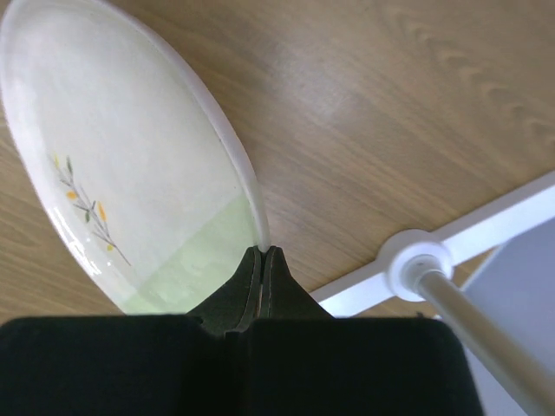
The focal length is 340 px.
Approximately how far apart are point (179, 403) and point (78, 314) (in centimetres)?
32.0

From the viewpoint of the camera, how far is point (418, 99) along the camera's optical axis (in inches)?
10.20

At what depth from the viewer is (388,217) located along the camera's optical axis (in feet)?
0.959

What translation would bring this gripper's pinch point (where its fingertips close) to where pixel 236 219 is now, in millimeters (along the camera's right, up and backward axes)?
(-15, 15, -13)

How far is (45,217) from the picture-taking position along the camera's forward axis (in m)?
0.264

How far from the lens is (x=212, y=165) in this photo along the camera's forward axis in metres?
0.163

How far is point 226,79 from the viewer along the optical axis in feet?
0.793

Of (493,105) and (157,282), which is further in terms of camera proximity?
(493,105)

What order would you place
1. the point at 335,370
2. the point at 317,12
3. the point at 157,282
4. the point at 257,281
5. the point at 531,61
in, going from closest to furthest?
the point at 335,370 → the point at 257,281 → the point at 157,282 → the point at 317,12 → the point at 531,61

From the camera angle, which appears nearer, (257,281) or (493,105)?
(257,281)

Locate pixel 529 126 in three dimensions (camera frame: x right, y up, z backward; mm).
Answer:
(204, 69, -275)

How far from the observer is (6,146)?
0.795 feet

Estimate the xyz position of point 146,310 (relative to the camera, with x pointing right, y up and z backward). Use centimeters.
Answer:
(-8.8, -6.7, -22.4)

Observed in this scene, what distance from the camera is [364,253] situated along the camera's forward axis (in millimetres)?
303

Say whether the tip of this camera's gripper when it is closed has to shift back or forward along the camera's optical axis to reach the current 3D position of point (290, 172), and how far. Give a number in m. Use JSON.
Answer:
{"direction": "forward", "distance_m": 0.121}

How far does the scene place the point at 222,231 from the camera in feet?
0.559

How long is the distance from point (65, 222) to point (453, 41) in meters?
0.302

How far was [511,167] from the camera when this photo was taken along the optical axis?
0.940 feet

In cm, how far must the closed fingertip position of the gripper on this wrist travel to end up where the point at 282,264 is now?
3.0

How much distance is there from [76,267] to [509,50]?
38.2cm

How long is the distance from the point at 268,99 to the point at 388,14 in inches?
4.02

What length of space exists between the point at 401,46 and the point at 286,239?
172 millimetres

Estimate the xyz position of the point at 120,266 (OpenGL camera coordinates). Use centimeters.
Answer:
(-10.3, -3.7, -22.0)

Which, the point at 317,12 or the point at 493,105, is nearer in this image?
the point at 317,12

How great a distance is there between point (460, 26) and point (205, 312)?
271 mm

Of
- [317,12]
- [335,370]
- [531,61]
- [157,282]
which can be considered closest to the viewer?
[335,370]

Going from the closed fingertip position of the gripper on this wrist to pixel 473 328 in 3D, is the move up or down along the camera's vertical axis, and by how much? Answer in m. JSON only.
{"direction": "down", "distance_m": 0.049}
